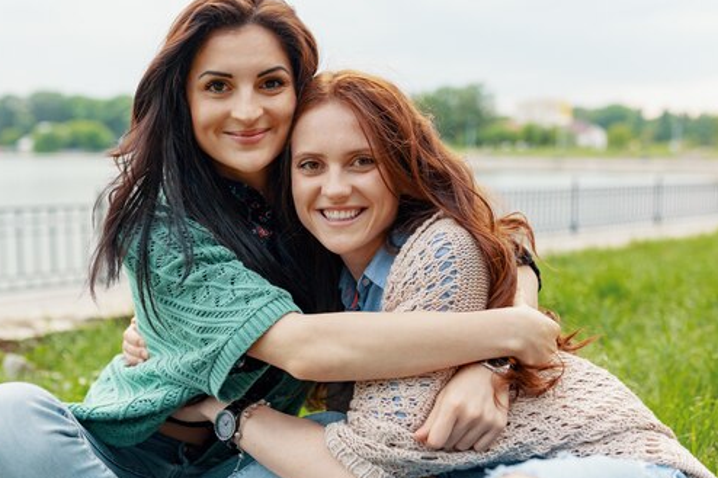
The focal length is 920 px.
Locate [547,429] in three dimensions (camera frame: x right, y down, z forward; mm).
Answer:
(346, 350, 1693)

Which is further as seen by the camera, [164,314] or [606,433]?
[164,314]

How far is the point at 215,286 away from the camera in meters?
1.88

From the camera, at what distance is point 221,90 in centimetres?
205

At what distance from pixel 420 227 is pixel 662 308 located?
3711 mm

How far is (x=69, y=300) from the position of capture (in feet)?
25.3

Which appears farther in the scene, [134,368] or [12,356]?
[12,356]

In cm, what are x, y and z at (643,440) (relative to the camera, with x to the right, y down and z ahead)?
(50, 36, 163)

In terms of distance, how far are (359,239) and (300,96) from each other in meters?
0.37

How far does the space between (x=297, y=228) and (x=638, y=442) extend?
909mm

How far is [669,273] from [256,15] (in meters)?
5.13

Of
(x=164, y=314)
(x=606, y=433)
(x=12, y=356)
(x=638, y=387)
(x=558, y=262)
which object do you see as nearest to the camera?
(x=606, y=433)

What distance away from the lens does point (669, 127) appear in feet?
256

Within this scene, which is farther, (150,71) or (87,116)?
(87,116)

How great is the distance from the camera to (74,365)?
4568 mm

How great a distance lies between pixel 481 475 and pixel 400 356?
305 mm

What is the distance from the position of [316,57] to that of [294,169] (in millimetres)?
308

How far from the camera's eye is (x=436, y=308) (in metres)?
1.78

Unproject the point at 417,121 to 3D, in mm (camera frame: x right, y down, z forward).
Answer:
(124, -247, 1928)

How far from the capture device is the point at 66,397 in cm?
372

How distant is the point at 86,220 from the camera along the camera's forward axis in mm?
10699

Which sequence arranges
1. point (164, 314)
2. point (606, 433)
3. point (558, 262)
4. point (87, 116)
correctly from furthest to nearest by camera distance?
point (87, 116) → point (558, 262) → point (164, 314) → point (606, 433)

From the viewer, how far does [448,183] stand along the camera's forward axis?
1945 mm
